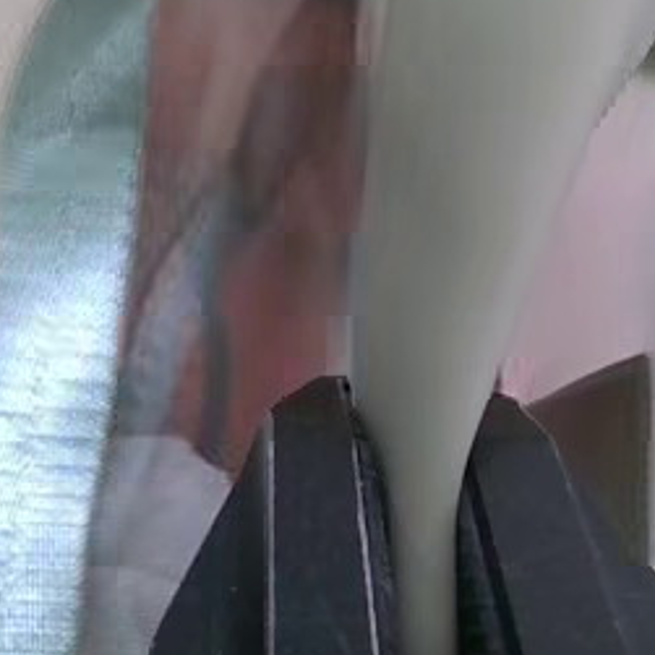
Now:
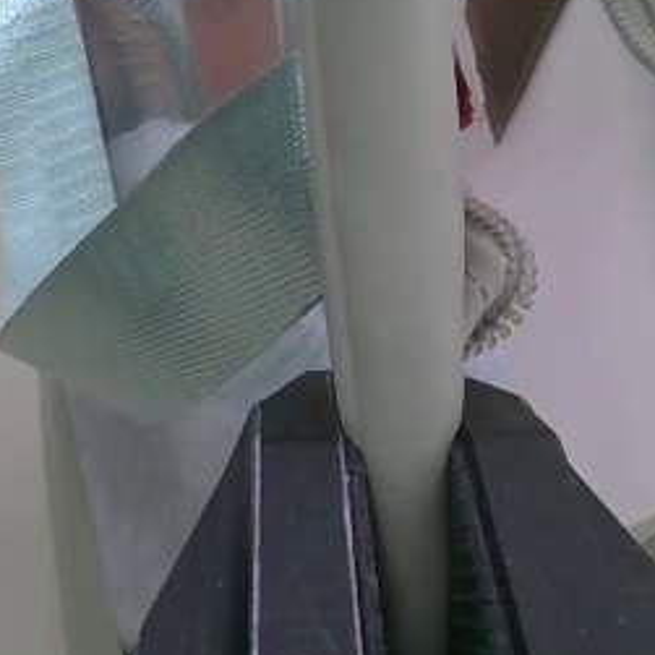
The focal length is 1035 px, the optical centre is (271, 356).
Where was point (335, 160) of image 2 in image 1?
moved
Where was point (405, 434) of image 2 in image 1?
moved
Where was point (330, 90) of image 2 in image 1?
moved
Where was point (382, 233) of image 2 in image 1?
moved
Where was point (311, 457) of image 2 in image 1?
on the gripper
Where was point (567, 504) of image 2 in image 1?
on the gripper
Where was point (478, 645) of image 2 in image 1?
on the gripper
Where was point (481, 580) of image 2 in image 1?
on the gripper
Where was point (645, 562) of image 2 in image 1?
on the gripper
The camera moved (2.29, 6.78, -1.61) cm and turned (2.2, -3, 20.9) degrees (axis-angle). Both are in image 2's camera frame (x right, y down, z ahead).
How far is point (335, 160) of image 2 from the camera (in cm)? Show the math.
Match in image 1: it moved, so can't triangulate
Depth by eye ~ 7.2 cm
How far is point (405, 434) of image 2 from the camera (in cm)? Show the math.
Match in image 1: it moved, so can't triangulate
Depth by eye ~ 7.2 cm
